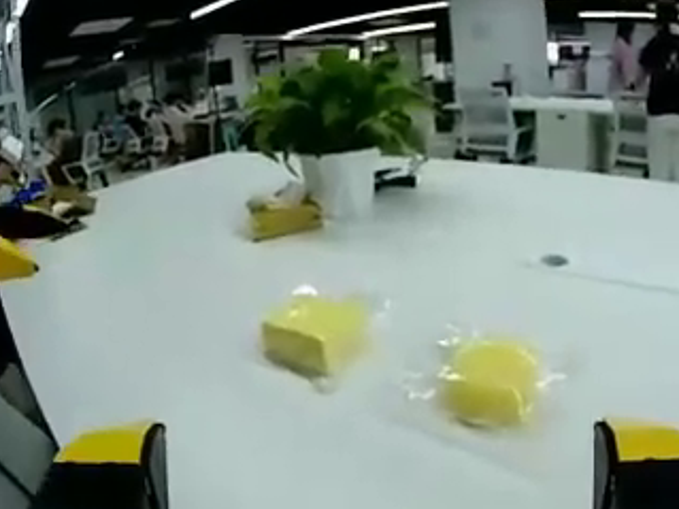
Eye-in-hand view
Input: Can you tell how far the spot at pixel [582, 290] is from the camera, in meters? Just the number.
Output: 0.499
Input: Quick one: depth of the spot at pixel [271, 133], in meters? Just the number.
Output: 0.850
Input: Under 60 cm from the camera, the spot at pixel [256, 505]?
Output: yep
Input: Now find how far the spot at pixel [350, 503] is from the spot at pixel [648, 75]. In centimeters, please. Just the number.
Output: 301.3
